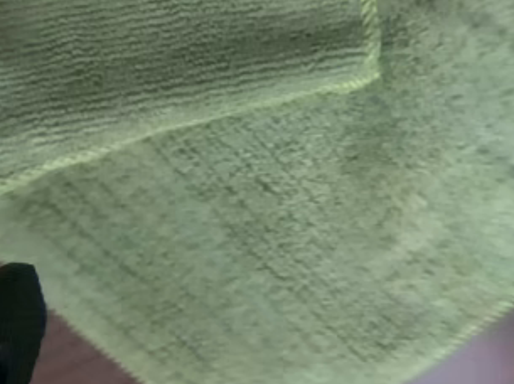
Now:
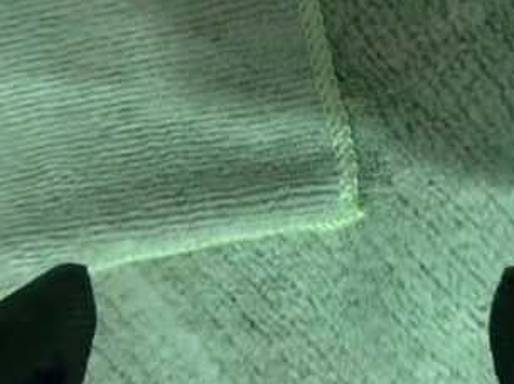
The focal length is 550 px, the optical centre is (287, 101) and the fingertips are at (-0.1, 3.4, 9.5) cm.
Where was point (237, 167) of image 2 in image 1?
[273, 35]
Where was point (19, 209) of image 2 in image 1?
[32, 86]
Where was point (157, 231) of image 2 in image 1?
[202, 96]
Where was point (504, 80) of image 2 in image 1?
out of view
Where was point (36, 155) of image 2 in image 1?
[48, 27]
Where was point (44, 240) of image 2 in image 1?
[73, 113]
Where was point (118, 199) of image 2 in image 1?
[155, 68]
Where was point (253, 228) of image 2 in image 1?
[290, 89]
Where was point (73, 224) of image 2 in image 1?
[107, 96]
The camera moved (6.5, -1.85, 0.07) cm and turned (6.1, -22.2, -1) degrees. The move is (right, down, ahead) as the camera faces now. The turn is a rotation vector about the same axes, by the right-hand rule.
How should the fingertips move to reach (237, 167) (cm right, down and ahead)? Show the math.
Match in image 1: (273, 35)
Lens distortion: small
With the camera's turn undone = (273, 35) rotated by (-6.1, 22.2, 1) degrees = (495, 94)
Parallax in x = 495 - 237 = 258 px
Pixels from centre = 495 - 287 = 208 px
Depth = (focal length * move right - pixels from centre * move ahead) / parallax = (550 * 6.5 - 208 * 0.07) / 258 = (3575 - 14.56) / 258 = 3560.44 / 258 = 13.8 cm
Right of the camera = (x - centre x) * depth / focal length = (237 - 287) * 13.8 / 550 = -1.3 cm
Down from the camera = (y - centre y) * depth / focal length = (167 - 101) * 13.8 / 550 = 1.7 cm
Offset = (right, down, depth) - fingertips = (-1.3, 1.7, 13.8) - (-0.1, 3.4, 9.5) = (-1.2, -1.7, 4.3) cm
If I closed now, would that point be between the fingertips? no
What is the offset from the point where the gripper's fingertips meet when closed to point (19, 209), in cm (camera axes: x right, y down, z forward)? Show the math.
Match in image 1: (32, 86)
Lens distortion: small
With the camera's turn undone = (32, 86) rotated by (-6.1, 22.2, 1) degrees = (261, 142)
Parallax in x = 261 - 19 = 242 px
Pixels from centre = 261 - 287 = -26 px
Depth = (focal length * move right - pixels from centre * move ahead) / parallax = (550 * 6.5 - (-26) * 0.07) / 242 = (3575 - (-1.82)) / 242 = 3576.82 / 242 = 14.8 cm
Right of the camera = (x - centre x) * depth / focal length = (19 - 287) * 14.8 / 550 = -7.2 cm
Down from the camera = (y - centre y) * depth / focal length = (209 - 101) * 14.8 / 550 = 2.9 cm
Offset = (right, down, depth) - fingertips = (-7.2, 2.9, 14.8) - (-0.1, 3.4, 9.5) = (-7.1, -0.5, 5.3) cm
If I closed now, would that point be between the fingertips? no
